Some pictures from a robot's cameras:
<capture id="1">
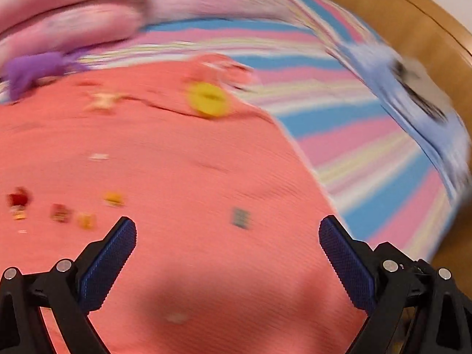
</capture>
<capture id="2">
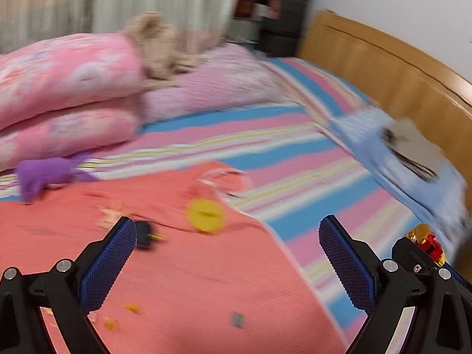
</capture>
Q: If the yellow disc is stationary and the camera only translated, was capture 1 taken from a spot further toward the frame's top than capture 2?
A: no
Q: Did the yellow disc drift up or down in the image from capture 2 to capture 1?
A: up
